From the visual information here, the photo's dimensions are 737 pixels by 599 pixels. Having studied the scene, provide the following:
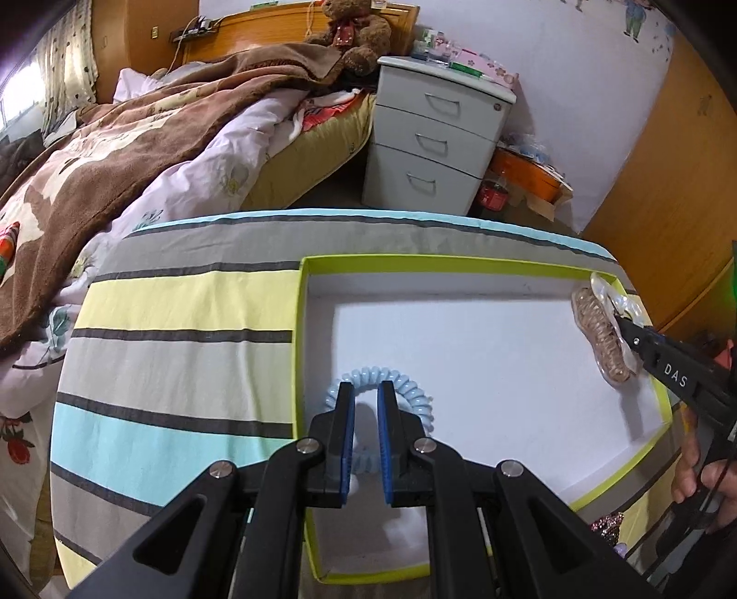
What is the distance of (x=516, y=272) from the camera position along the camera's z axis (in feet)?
0.563

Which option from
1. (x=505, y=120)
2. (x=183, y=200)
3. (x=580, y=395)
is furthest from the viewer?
(x=505, y=120)

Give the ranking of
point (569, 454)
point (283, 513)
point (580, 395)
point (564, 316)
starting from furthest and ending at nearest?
point (564, 316)
point (580, 395)
point (569, 454)
point (283, 513)

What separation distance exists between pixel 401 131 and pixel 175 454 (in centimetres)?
92.0

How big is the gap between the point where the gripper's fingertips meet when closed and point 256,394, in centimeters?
5.5

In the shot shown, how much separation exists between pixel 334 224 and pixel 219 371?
0.133 meters

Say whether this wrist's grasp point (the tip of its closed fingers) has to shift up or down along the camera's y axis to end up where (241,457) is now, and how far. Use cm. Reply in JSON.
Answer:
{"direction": "down", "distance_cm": 3.2}

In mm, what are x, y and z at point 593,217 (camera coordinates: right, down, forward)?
(1105, -482, 966)

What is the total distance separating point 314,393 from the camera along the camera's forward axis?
135mm

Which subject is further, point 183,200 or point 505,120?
point 505,120

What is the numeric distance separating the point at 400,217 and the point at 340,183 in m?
0.966

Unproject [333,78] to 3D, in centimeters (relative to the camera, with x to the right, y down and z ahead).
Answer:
(-9.4, -73.8, 64.1)

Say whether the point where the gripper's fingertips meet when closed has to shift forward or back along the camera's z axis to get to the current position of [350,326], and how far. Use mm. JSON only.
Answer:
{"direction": "forward", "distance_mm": 29}

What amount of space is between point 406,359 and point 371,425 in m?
0.044

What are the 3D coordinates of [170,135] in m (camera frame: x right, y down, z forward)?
(-0.437, -0.410, 0.425)

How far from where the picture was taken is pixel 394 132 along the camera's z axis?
743 mm

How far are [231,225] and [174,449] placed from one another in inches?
6.47

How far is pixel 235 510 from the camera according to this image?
5.4cm

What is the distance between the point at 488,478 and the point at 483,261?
13.1cm

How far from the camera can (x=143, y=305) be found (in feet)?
0.492

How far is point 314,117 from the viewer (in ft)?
1.982

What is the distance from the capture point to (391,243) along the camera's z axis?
202mm

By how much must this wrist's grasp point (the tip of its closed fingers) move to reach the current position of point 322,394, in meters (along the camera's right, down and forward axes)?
(-0.020, 0.003, 0.005)

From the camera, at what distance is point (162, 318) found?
14.7 centimetres

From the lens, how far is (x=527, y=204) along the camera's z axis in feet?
2.946

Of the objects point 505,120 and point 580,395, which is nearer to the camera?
point 580,395
